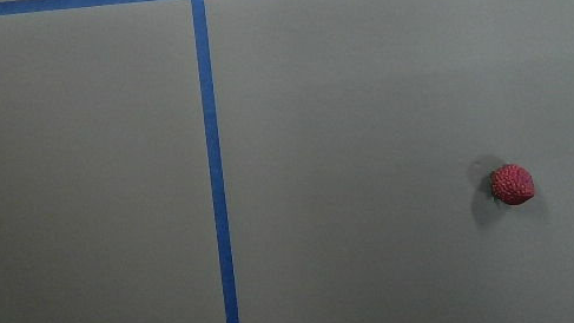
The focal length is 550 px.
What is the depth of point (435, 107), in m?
0.434
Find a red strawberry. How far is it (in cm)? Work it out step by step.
Location: (512, 180)
Edges: (492, 184), (533, 184)
Size in the image = 533 - 492 = 41 px
Real size ~ 2.9 cm
Depth = focal length * real size / size in the image = 550 * 2.9 / 41 = 38.9 cm
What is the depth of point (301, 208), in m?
0.428
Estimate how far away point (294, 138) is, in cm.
42.7
